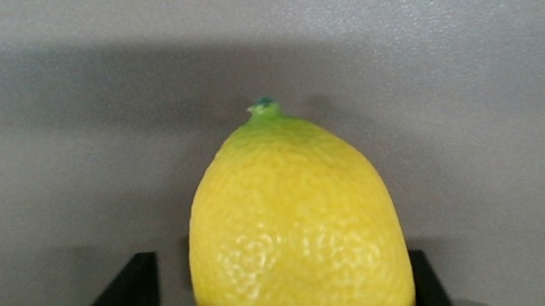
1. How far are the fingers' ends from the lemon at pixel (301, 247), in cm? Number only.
6.2
